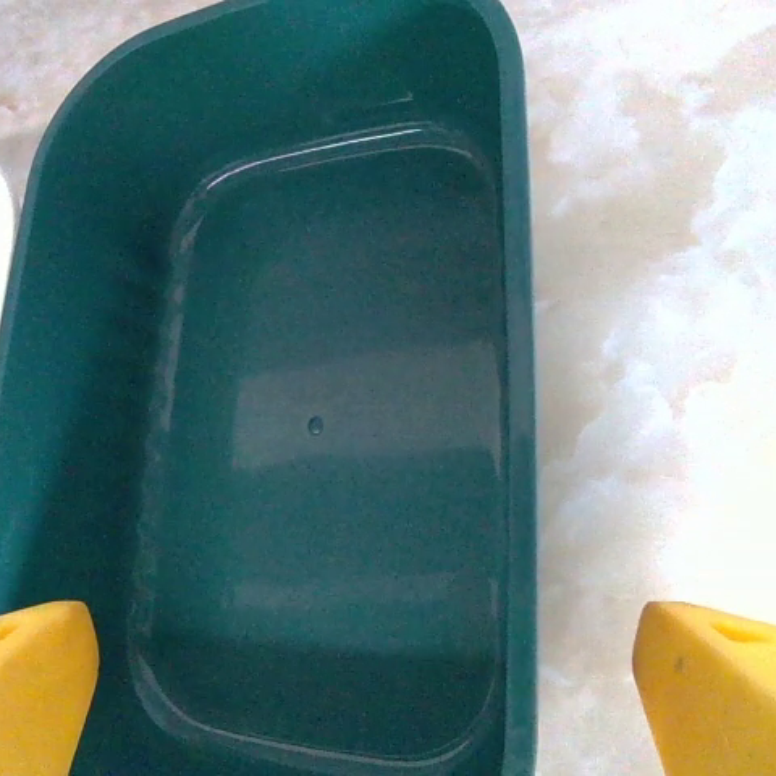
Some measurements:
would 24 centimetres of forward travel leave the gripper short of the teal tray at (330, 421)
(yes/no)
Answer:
no
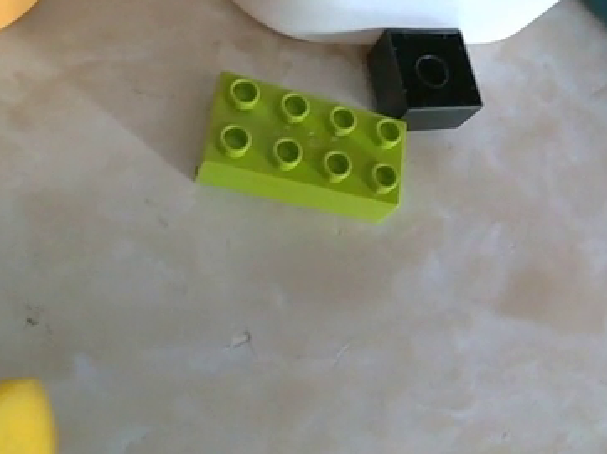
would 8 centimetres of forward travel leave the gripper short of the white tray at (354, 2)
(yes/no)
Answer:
yes
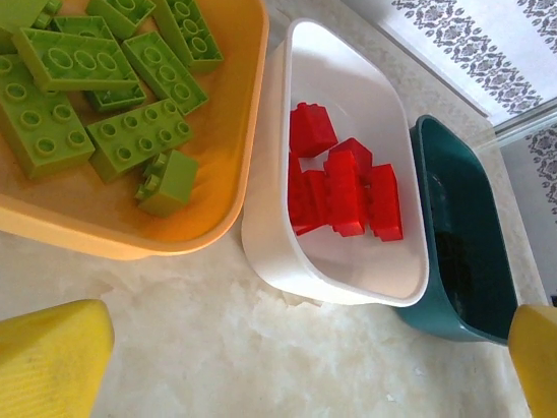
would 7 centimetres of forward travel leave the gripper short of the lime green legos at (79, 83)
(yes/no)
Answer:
yes
